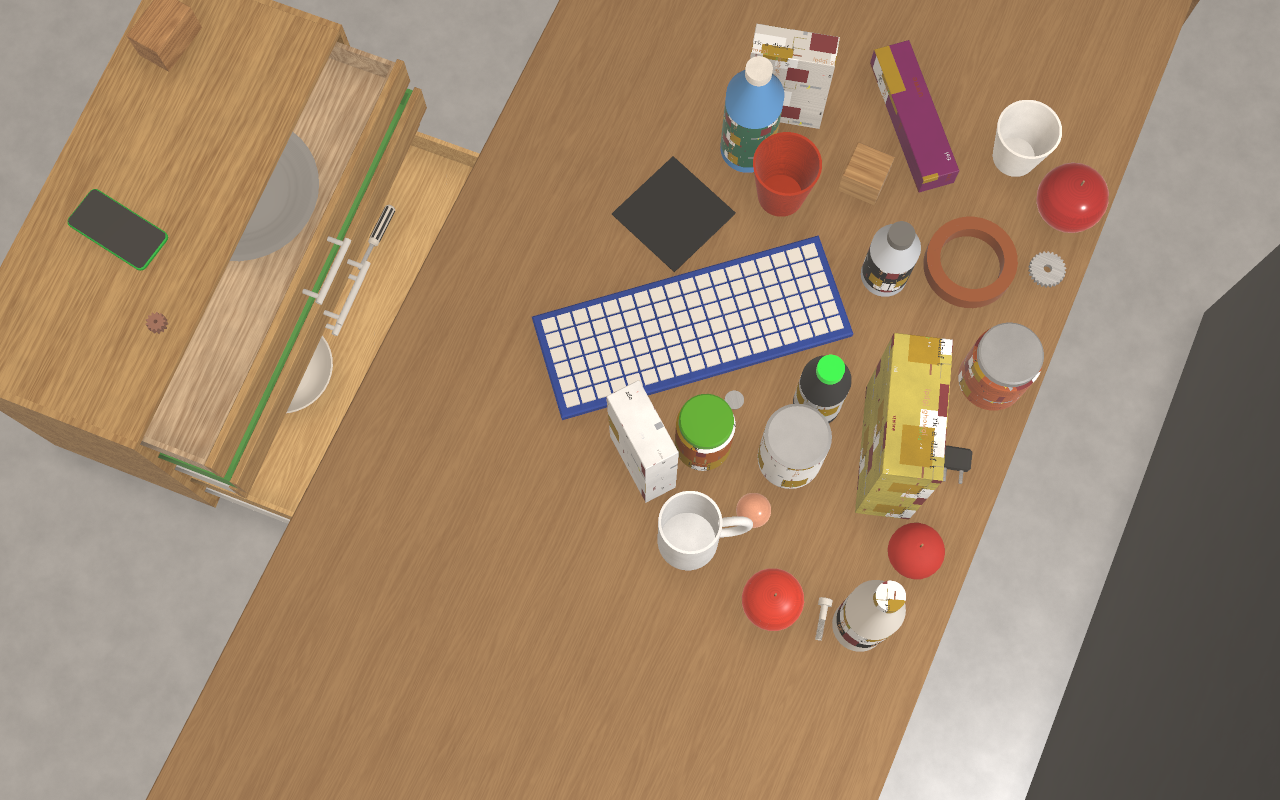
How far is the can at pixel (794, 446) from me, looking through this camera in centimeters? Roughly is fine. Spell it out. one hundred sixty-four centimetres
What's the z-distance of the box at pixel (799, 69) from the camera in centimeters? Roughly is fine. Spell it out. one hundred seventy-three centimetres
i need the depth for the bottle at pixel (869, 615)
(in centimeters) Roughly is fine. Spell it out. one hundred fifty-three centimetres
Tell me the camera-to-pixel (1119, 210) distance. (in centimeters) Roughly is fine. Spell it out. two hundred eighty centimetres
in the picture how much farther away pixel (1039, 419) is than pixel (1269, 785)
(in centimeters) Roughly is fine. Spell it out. one hundred sixteen centimetres
